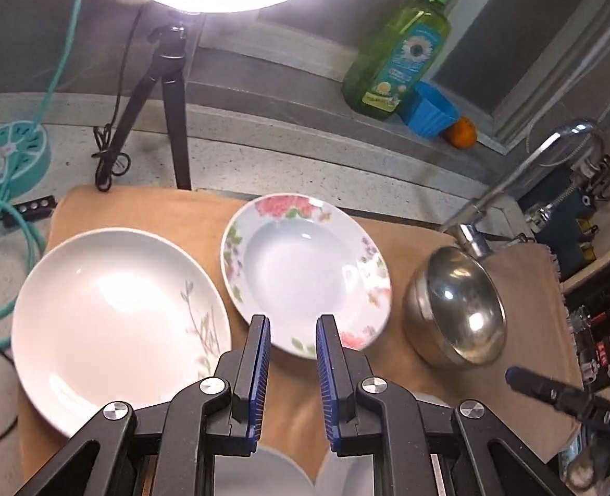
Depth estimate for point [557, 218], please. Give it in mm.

Maybe 612 mm.

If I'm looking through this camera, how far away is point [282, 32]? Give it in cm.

Close to 42.4 cm.

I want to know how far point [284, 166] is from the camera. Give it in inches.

Roughly 18.3 in.

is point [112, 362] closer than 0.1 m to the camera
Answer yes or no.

no

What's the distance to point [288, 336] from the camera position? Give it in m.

Somewhere near 0.267 m.

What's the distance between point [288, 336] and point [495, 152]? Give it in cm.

Looks like 75.4 cm.

